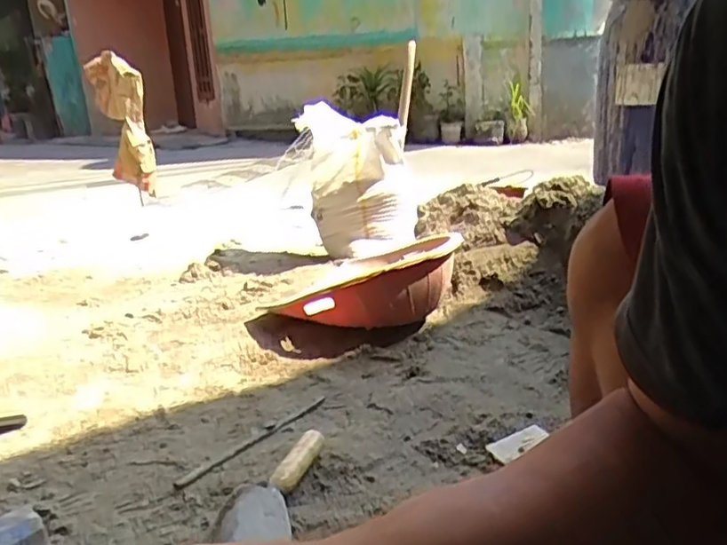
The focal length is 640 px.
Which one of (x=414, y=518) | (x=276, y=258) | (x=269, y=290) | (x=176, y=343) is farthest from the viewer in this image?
(x=276, y=258)

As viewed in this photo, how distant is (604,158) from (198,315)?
61.92 inches

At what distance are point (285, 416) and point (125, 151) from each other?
2045mm

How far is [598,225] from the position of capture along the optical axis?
48.7 cm

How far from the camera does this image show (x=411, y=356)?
1241 millimetres

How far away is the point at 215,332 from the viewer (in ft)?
4.484

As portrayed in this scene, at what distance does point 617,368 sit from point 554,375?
0.704 meters

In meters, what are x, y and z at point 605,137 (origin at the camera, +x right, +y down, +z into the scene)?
(0.860, -0.481, 2.277)

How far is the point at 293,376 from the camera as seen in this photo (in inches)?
46.91

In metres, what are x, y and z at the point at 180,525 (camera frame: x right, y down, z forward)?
(-0.227, 0.314, 0.797)

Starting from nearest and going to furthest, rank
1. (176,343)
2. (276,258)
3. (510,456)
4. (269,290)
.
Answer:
(510,456) < (176,343) < (269,290) < (276,258)

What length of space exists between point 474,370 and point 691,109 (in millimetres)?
957

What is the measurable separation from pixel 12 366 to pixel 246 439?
21.85 inches

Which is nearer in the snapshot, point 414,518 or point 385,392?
point 414,518

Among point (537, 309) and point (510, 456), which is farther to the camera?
point (537, 309)

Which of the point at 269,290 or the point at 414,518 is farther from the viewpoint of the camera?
the point at 269,290

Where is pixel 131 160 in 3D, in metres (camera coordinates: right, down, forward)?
(-0.998, -0.484, 2.764)

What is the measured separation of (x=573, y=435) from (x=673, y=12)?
209.2cm

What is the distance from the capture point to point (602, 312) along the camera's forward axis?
1.616 feet

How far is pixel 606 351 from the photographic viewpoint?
492 millimetres

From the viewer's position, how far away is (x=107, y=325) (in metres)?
1.405

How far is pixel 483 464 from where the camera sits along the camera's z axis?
36.69 inches

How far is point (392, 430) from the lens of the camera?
3.315ft
